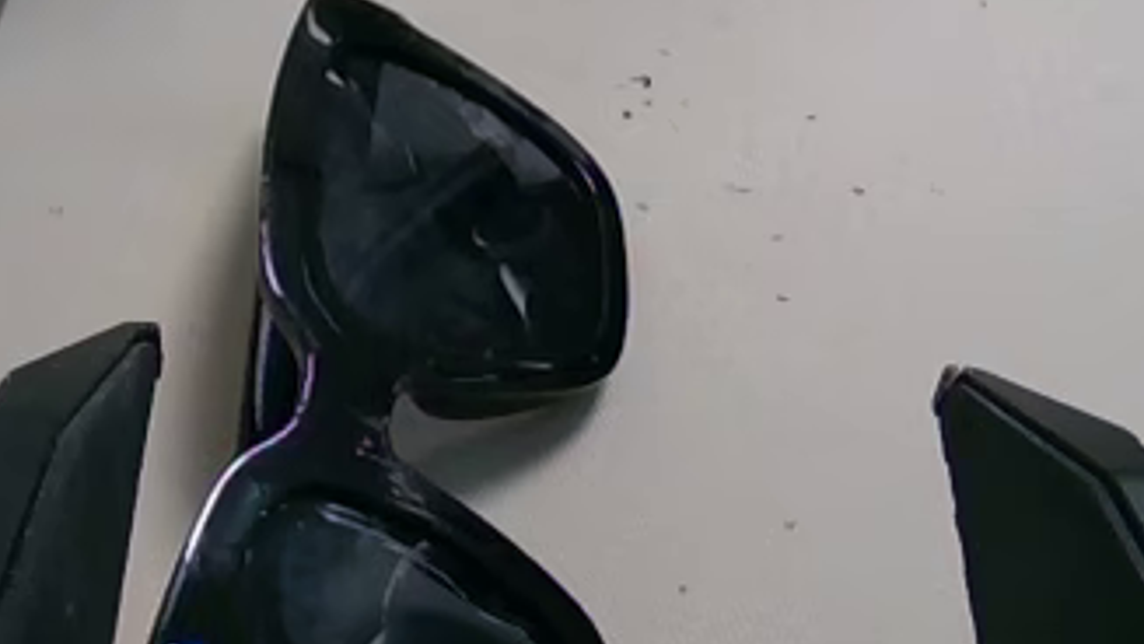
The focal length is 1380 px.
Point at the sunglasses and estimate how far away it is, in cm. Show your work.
Location: (428, 533)
Opposite edges: (184, 549), (595, 635)
Span in pixels = √((595 − 184)² + (635 − 549)²) = 420 px
True span ≈ 4.6 cm
Depth = focal length × true span / span in pixels = 1380 × 4.6 / 420 = 15.1 cm
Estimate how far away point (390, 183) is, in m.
0.178
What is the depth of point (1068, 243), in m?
0.204
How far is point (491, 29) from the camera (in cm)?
22.6
